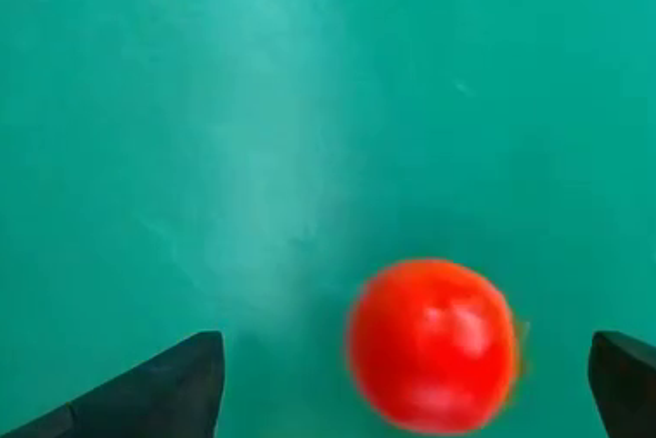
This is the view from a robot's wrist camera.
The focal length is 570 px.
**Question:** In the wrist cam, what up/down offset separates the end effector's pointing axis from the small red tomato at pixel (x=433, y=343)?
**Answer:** 0.8 cm up

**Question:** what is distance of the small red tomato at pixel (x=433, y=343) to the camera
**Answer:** approximately 10.0 cm

